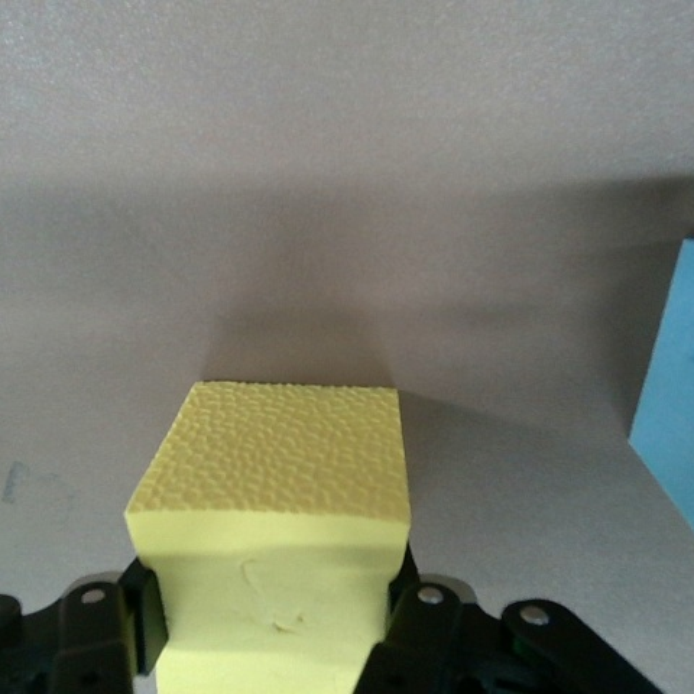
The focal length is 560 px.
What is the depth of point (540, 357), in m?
0.157
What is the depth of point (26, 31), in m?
0.138
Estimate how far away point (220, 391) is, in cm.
16.3
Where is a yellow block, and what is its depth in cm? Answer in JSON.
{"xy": [269, 509], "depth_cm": 11.5}
